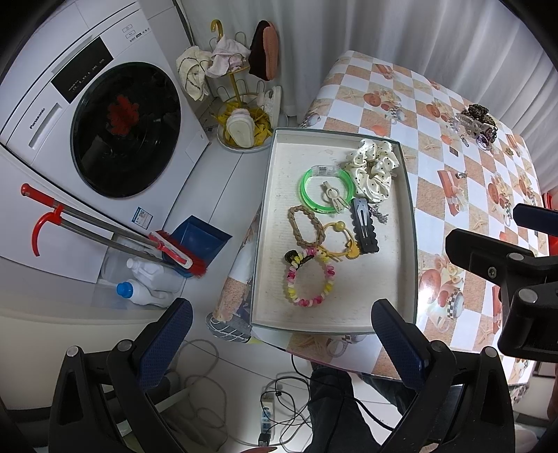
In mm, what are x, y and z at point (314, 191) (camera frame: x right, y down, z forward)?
(49, -70, 312)

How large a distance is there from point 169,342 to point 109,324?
0.538 meters

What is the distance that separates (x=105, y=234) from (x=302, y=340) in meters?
0.775

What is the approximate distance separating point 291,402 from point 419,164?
0.915m

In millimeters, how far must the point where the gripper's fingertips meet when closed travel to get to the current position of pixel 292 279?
128

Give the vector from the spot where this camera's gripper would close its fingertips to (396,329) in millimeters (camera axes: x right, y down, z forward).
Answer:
(49, 4, -54)

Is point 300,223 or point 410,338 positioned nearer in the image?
point 410,338

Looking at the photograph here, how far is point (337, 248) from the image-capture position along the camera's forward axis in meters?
0.285

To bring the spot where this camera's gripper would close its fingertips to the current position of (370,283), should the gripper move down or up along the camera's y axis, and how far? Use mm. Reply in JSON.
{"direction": "down", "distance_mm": 26}

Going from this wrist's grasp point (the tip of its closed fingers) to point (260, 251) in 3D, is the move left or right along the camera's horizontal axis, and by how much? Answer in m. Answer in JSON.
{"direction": "left", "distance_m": 0.026}

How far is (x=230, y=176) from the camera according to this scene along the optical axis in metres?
1.005

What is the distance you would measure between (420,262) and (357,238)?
0.367 ft

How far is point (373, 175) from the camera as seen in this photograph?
29.9 centimetres

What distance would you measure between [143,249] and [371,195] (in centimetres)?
76.8

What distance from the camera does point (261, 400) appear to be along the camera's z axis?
0.683 m

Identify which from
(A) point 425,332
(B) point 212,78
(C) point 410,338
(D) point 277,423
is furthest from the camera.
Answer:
(B) point 212,78

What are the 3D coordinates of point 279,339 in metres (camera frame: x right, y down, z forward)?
(-0.003, 0.135, 0.263)

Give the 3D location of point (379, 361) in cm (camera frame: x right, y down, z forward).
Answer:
(13.6, 17.2, 24.1)

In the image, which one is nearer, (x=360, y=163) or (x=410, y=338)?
(x=410, y=338)

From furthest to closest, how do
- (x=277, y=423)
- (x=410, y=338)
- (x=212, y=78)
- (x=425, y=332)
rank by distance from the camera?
(x=212, y=78)
(x=277, y=423)
(x=425, y=332)
(x=410, y=338)

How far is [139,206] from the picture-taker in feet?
2.379

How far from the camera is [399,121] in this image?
355 mm

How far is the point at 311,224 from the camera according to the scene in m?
0.297

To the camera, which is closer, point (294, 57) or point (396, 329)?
point (396, 329)

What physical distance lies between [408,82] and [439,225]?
1.454 ft

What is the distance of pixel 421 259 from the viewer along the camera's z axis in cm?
27.8

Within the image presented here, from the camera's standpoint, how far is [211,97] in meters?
1.149
